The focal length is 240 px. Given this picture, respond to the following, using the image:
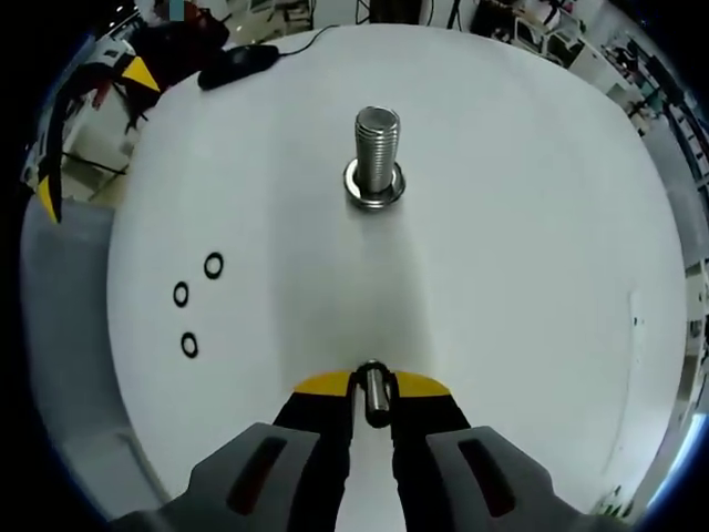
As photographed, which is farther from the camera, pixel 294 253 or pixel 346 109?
pixel 346 109

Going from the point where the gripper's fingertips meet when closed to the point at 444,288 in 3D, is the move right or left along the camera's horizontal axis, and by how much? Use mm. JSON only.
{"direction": "right", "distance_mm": 45}

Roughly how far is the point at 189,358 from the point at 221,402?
0.129 ft

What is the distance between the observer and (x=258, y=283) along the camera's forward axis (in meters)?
0.137

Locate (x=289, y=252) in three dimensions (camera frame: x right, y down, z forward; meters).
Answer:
(-0.045, -0.012, 0.140)

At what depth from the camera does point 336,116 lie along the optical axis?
159 mm

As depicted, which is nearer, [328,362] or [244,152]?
[328,362]

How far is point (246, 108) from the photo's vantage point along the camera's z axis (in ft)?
0.542

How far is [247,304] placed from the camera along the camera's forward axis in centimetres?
13.5

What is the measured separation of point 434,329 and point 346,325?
52 millimetres

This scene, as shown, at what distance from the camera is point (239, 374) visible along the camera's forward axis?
12.7cm

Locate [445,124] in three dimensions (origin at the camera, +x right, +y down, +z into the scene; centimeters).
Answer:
(6.8, -12.0, 15.8)

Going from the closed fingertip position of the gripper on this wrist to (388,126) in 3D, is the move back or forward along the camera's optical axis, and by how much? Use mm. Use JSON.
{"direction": "back", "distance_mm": 45}

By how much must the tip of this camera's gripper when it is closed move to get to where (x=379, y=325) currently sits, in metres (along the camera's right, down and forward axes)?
(0.005, -0.030, 0.007)

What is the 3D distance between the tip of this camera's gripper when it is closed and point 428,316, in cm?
5.0

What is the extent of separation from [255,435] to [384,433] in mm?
98

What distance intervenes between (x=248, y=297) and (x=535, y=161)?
258mm

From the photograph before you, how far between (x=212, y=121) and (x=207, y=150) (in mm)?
44

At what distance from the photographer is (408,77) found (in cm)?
17.0

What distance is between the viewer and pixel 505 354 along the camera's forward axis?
0.128 m

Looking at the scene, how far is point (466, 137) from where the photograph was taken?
15.6 centimetres

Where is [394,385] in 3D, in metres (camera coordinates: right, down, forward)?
(0.014, 0.049, 0.092)

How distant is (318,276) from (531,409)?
18.4 centimetres

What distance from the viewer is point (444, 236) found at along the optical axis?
0.142 meters

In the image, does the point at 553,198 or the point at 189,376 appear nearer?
the point at 189,376
